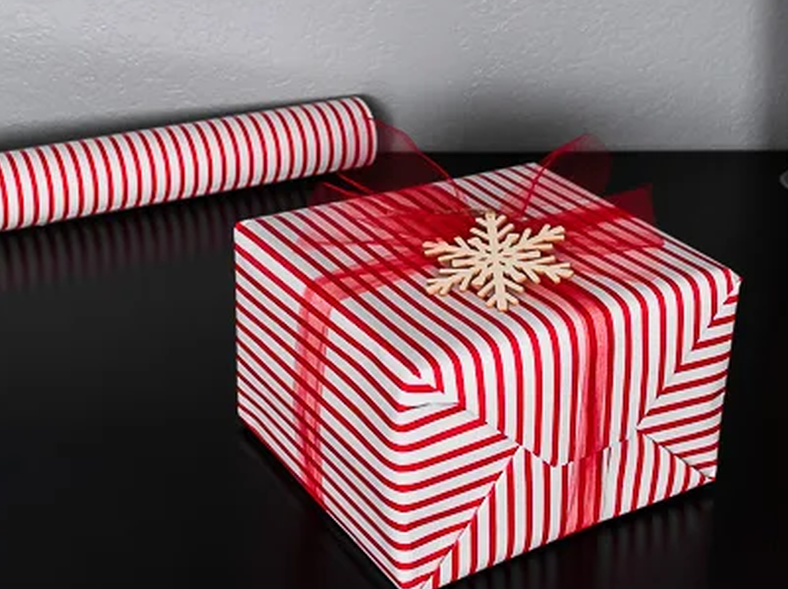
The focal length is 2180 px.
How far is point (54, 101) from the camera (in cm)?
165.7
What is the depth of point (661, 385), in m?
1.20
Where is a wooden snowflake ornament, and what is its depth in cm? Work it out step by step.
Position in the image: (496, 262)
Opposite edges: (425, 283), (566, 264)
Size in the image = √((566 - 425)² + (283 - 264)²) = 142 px
Actual size ≈ 8.0 cm
Depth = focal length × actual size / size in the image = 2180 × 8.0 / 142 = 122.8 cm
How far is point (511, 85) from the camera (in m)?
1.68
